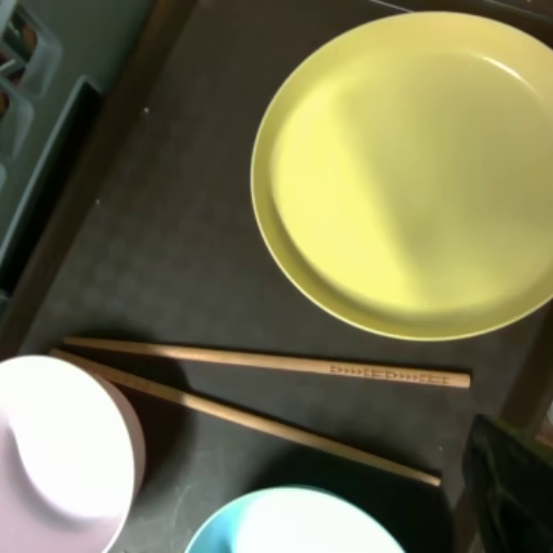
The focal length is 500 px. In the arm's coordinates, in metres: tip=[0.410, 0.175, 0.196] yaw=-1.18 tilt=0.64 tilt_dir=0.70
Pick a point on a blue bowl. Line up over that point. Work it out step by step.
Blue bowl: pixel (297, 519)
Where the gripper would land: (298, 394)
Gap right in the picture ~ -0.001 m
Gap up in the picture ~ -0.066 m
Picture right, in the arm's axes = (cos(yaw), sin(yaw)) = (cos(-1.18), sin(-1.18)) = (0.381, -0.925)
Picture up, in the arm's axes = (-sin(yaw), cos(yaw)) = (0.925, 0.381)
Move = gap right * picture right + gap up * picture up = -0.001 * (0.381, -0.925) + (-0.066) * (0.925, 0.381) = (-0.061, -0.024) m
Target = tip + move = (0.410, 0.175) + (-0.061, -0.024) = (0.349, 0.151) m
Distance to move = sqrt((-0.061)**2 + (-0.024)**2) = 0.066 m
Already lined up (within 0.02 m)? 0.066 >= 0.02, so no
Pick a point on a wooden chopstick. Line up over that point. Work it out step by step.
Wooden chopstick: pixel (277, 427)
Where the gripper would land: (298, 394)
Gap right in the picture ~ -0.012 m
Gap up in the picture ~ -0.019 m
Picture right, in the arm's axes = (cos(yaw), sin(yaw)) = (cos(-1.18), sin(-1.18)) = (0.381, -0.925)
Picture up, in the arm's axes = (-sin(yaw), cos(yaw)) = (0.925, 0.381)
Move = gap right * picture right + gap up * picture up = -0.012 * (0.381, -0.925) + (-0.019) * (0.925, 0.381) = (-0.022, 0.004) m
Target = tip + move = (0.410, 0.175) + (-0.022, 0.004) = (0.388, 0.179) m
Distance to move = sqrt((-0.022)**2 + 0.004**2) = 0.022 m
Already lined up (within 0.02 m)? 0.022 >= 0.02, so no
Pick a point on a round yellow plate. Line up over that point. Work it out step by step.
Round yellow plate: pixel (433, 154)
Where the gripper would land: (298, 394)
Gap right in the picture ~ 0.081 m
Gap up in the picture ~ 0.138 m
Picture right, in the arm's axes = (cos(yaw), sin(yaw)) = (cos(-1.18), sin(-1.18)) = (0.381, -0.925)
Picture up, in the arm's axes = (-sin(yaw), cos(yaw)) = (0.925, 0.381)
Move = gap right * picture right + gap up * picture up = 0.081 * (0.381, -0.925) + 0.138 * (0.925, 0.381) = (0.159, -0.022) m
Target = tip + move = (0.410, 0.175) + (0.159, -0.022) = (0.569, 0.153) m
Distance to move = sqrt(0.159**2 + (-0.022)**2) = 0.161 m
Already lined up (within 0.02 m)? 0.161 >= 0.02, so no
